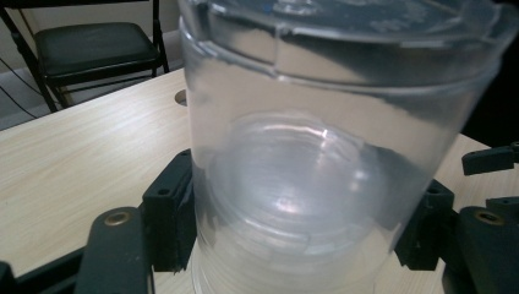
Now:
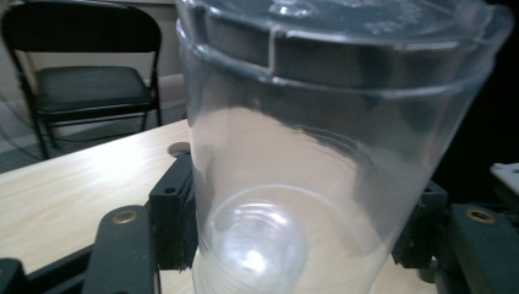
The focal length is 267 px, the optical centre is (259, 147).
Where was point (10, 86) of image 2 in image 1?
[13, 53]
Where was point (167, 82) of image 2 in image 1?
[171, 39]
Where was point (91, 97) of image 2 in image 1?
[94, 57]
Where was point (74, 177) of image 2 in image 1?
[74, 131]
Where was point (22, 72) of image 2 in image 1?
[19, 34]
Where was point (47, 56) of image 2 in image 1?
[43, 17]
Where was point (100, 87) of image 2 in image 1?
[103, 46]
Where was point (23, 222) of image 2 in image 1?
[23, 181]
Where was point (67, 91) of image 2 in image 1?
[69, 52]
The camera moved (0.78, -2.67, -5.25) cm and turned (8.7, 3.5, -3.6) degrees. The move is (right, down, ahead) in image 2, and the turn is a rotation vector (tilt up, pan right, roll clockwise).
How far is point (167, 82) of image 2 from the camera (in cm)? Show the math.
Same point in image 1: (171, 39)
Lens distortion: small
Without the rotation = (171, 39) rotated by (-8.7, -3.5, 3.6) degrees = (163, 76)
Parallax in y = 76 - 82 = -6 px, too small to triangulate
Depth ≈ 177.1 cm
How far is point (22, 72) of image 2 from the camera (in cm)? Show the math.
Same point in image 1: (19, 34)
Lens distortion: small
Without the rotation = (19, 34) rotated by (-8.7, -3.5, 3.6) degrees = (9, 59)
Parallax in x = 9 - 22 = -13 px
Pixels from centre = 9 - 259 = -250 px
Depth = (focal length × move right - pixels from centre × move ahead) / parallax = (267 × 0.78 - (-250) × (-5.25)) / (-13) = (208.26 - 1312.5) / (-13) = -1104.24 / (-13) = 84.9 cm
